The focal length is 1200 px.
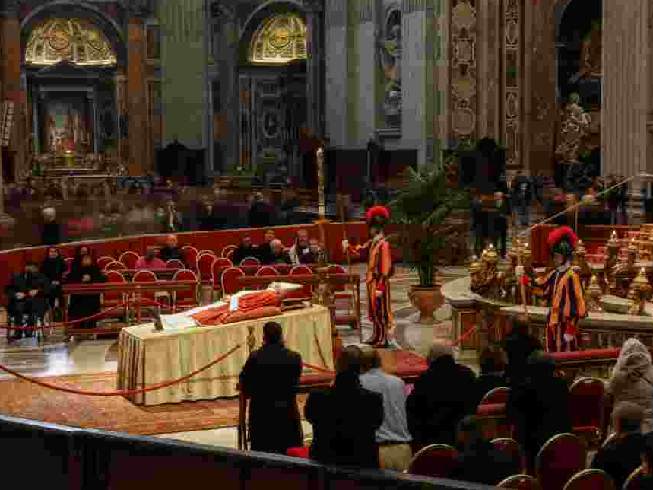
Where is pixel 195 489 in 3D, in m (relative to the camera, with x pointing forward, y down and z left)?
(5.96, 1.21, 0.65)

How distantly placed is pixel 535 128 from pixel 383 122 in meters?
5.92

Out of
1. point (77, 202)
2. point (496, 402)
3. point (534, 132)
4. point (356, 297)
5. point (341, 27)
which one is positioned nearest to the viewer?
point (496, 402)

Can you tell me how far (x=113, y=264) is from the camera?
711 inches

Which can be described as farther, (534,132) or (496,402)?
(534,132)

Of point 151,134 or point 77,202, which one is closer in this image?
point 77,202

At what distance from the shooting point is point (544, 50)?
101 feet

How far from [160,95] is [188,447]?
119ft

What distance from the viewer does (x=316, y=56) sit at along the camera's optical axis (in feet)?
129

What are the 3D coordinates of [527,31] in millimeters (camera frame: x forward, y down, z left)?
(30394, -5413, -5114)

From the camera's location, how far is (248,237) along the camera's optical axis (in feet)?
62.6

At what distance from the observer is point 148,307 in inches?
654

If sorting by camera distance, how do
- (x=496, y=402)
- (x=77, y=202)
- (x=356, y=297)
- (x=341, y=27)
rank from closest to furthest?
(x=496, y=402) < (x=356, y=297) < (x=77, y=202) < (x=341, y=27)

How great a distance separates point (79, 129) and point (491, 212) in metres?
23.0

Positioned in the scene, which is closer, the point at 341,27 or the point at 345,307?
the point at 345,307

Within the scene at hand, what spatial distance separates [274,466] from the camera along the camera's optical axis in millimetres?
5693

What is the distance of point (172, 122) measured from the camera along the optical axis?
4090cm

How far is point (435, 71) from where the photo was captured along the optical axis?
32.5 m

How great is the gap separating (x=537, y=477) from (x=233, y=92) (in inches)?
1431

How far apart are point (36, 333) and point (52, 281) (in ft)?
2.49

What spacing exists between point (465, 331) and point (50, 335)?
5.91 m

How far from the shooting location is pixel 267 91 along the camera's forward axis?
42.6m

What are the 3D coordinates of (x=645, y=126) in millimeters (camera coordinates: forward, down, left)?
(23757, -2349, -6329)
